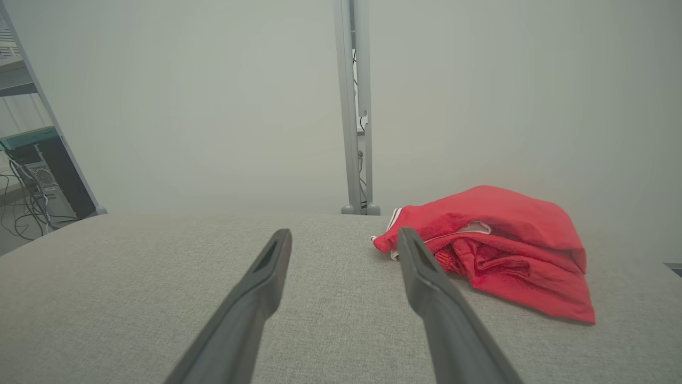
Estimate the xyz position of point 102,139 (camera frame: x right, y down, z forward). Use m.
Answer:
(-0.743, -0.159, 0.794)

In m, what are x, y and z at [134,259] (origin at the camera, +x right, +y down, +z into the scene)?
(-0.297, 0.099, 0.369)

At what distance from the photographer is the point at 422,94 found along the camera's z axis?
0.627 m

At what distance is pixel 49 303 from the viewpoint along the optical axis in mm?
298

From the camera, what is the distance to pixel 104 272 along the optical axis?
13.62 inches

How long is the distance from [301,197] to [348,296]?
1.831ft

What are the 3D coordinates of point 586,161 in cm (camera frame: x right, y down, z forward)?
(60.0, -7.0, 62.2)

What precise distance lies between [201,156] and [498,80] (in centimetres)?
82.0

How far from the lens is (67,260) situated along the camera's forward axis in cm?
38.9

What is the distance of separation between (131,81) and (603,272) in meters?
1.061

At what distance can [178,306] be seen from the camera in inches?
10.87

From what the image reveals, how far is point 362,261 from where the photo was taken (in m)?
0.320

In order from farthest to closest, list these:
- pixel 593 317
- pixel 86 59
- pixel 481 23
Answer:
1. pixel 86 59
2. pixel 481 23
3. pixel 593 317

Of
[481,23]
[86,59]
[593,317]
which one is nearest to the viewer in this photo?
[593,317]

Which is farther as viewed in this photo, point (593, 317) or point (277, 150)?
point (277, 150)

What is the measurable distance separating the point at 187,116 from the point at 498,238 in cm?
80.9

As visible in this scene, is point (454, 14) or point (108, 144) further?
point (108, 144)

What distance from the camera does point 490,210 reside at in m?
0.267

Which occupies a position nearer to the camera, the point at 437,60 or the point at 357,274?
the point at 357,274

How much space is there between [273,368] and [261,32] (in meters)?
0.674

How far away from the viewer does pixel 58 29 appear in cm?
64.8

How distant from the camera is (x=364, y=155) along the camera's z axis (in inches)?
28.74

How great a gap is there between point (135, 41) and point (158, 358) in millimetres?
796
